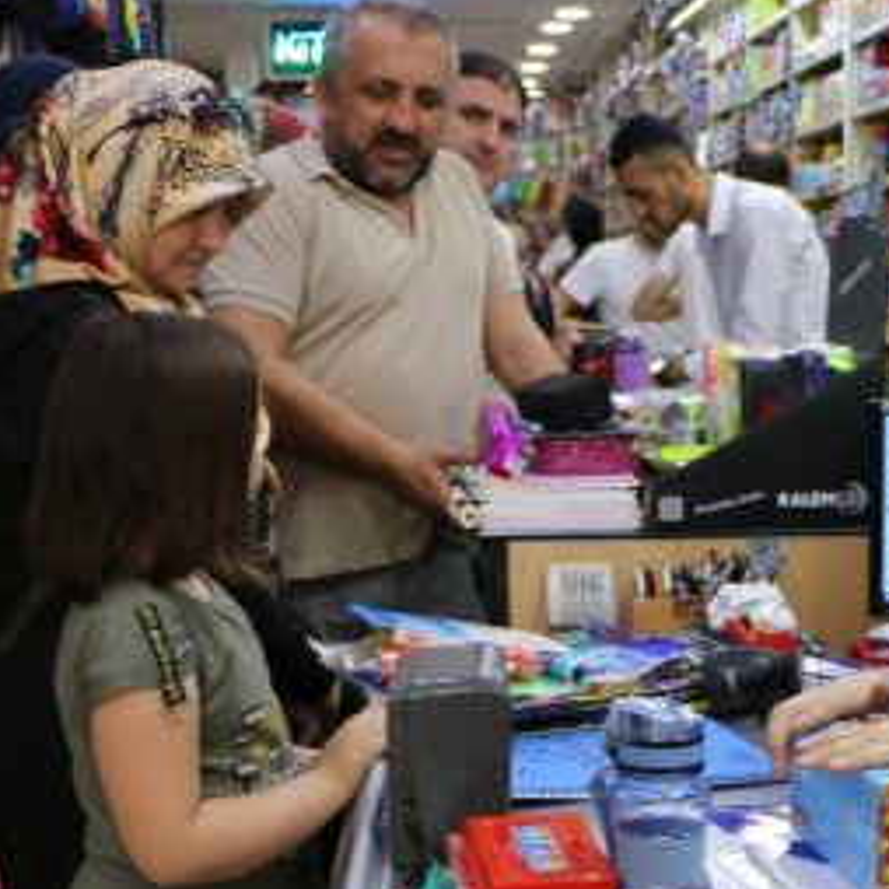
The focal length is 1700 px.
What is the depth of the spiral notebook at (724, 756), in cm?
177.6
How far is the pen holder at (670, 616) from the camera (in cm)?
237.3
